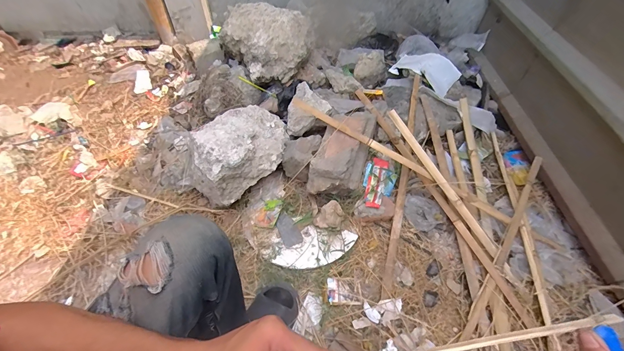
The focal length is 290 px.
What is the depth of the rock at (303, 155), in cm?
97.5
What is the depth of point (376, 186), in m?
0.961
